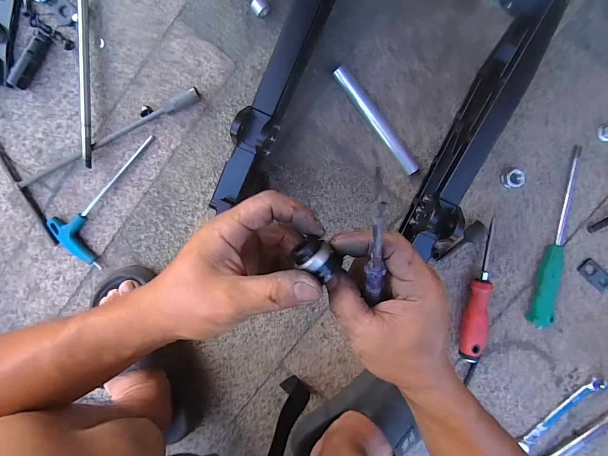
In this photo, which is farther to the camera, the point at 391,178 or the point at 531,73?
the point at 391,178

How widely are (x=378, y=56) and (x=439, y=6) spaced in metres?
0.096

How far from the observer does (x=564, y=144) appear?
1.498 feet

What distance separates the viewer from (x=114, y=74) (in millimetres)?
454

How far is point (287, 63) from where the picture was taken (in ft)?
1.182

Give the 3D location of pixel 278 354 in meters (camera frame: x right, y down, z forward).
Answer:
(-0.038, 0.186, 0.504)

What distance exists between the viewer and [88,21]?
0.439m

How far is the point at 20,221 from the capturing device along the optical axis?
47.8 cm

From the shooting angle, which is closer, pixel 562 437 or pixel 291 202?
pixel 291 202

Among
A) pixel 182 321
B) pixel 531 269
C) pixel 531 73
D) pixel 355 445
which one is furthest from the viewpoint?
pixel 531 269

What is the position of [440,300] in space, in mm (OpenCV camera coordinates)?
(89, 47, 223)

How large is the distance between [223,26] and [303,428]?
22.67 inches

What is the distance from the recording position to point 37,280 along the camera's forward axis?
1.608 ft

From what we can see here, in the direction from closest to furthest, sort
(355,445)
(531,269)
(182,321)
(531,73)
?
(182,321)
(531,73)
(355,445)
(531,269)

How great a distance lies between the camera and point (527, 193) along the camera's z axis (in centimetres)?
46.8

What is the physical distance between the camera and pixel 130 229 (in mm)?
484

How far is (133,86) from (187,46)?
0.089m

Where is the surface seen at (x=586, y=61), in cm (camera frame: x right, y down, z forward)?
(36.9, -21.7, 44.7)

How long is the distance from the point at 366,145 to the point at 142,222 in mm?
331

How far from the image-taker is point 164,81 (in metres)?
0.454

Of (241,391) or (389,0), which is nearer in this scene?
(389,0)

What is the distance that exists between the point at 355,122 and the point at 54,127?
1.331 ft

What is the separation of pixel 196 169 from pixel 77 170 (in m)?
0.163
